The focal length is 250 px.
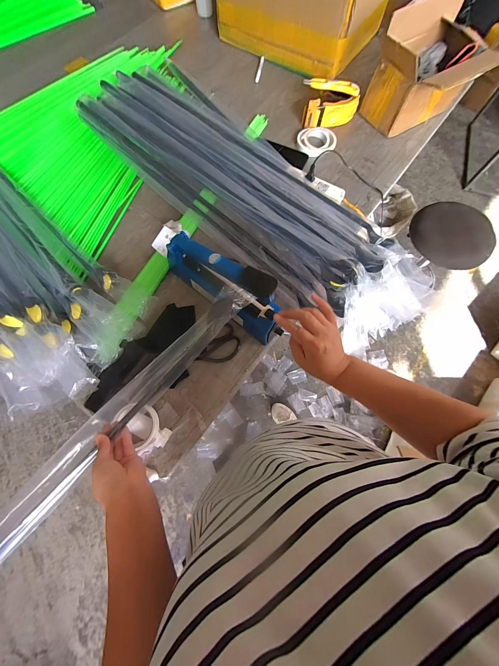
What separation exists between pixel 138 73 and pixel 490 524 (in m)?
1.17

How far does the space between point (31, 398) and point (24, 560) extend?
116.1 cm

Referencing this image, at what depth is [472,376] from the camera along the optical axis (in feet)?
3.89

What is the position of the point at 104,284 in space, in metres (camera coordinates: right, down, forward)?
(-0.317, -0.106, 0.553)

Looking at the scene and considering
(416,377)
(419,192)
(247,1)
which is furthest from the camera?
(419,192)

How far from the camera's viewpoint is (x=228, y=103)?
2.502ft

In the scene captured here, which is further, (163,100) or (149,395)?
(163,100)

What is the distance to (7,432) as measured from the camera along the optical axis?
122.0 centimetres

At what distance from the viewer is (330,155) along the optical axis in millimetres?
703

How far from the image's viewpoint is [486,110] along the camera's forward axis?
1.51 metres

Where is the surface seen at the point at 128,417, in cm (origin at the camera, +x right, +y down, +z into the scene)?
(-19.3, 13.5, 40.3)

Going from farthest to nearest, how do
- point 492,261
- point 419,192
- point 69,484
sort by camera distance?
point 419,192 > point 492,261 > point 69,484

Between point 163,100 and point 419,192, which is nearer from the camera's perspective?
point 163,100

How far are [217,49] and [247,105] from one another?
27.1cm

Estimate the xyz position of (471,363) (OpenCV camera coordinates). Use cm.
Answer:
(106.7, 14.7, 121.1)

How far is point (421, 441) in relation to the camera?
1.079ft

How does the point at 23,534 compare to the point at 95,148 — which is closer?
the point at 23,534

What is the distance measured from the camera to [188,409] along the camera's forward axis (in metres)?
0.51

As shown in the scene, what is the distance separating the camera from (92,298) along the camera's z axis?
0.53 m

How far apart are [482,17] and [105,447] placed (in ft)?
6.07

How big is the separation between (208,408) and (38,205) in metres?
0.66

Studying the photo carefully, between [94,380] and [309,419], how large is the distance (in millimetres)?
416

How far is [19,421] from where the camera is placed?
121.6 cm
